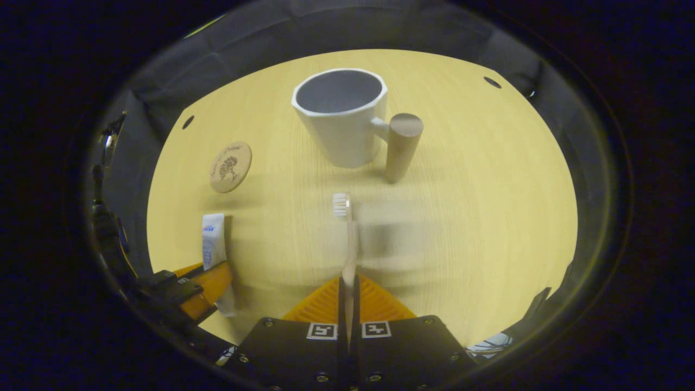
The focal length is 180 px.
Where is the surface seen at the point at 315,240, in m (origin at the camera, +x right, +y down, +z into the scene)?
(-0.031, 0.036, 0.195)

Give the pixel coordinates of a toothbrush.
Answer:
(351, 262)

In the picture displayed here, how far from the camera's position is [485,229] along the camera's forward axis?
0.527 ft

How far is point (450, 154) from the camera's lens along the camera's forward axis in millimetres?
184

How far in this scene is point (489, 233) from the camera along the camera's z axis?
0.520 feet

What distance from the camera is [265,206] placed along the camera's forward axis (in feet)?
0.700

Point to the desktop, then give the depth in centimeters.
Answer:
(478, 217), 16.5 centimeters

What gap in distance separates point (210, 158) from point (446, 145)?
1.261ft

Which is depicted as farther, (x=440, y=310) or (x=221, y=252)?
(x=221, y=252)

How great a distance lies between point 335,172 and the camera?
20.5cm

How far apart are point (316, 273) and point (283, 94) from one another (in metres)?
0.342

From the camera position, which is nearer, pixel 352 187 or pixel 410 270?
pixel 410 270

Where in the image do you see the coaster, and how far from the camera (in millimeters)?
[231, 166], 235 millimeters

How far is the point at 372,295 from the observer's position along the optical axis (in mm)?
114

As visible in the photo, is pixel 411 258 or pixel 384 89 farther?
pixel 411 258

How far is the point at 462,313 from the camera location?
0.480 ft

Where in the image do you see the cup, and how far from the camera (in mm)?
(342, 116), 105 mm

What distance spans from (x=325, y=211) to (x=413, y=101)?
226 millimetres

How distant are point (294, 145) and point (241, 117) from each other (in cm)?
17.1

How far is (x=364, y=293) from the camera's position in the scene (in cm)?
11.8

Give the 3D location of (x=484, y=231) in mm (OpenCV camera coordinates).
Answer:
(166, 25, 161)

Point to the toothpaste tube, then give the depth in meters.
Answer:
(213, 241), 0.187 meters
